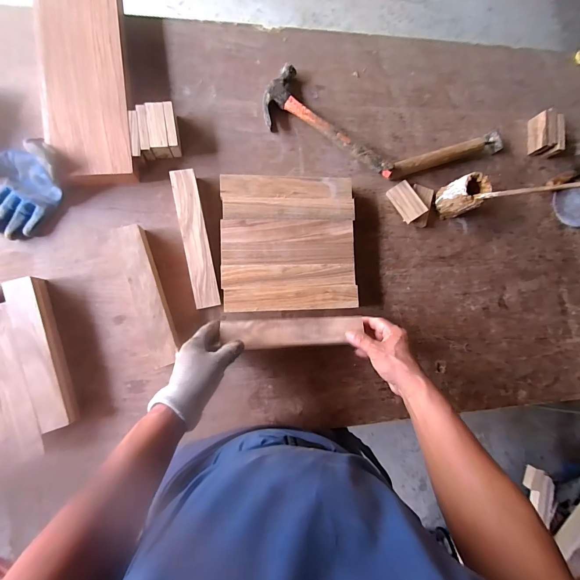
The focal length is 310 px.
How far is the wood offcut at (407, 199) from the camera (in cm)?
64.9
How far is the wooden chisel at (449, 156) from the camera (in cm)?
66.9
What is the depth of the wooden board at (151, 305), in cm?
57.3
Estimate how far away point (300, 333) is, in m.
0.534
